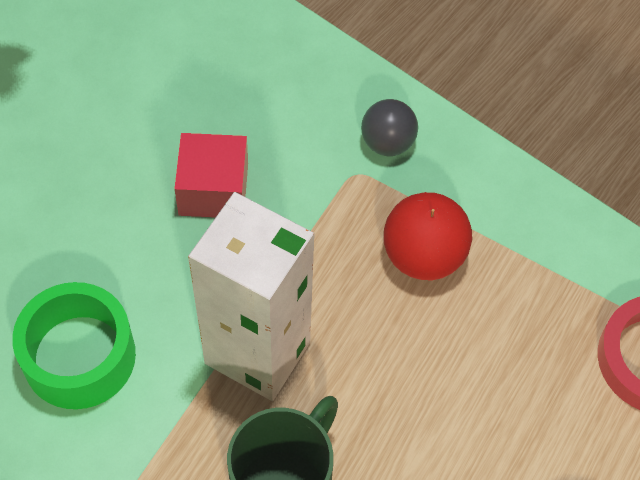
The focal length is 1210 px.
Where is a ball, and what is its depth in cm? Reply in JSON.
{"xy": [389, 127], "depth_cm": 112.6}
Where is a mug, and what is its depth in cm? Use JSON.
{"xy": [284, 445], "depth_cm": 100.4}
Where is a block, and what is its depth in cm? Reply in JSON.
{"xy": [209, 172], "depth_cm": 110.0}
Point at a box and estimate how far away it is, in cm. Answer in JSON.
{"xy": [253, 294], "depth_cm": 87.6}
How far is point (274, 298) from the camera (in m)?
0.88
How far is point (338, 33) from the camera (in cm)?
123.9
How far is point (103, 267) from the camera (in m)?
1.10
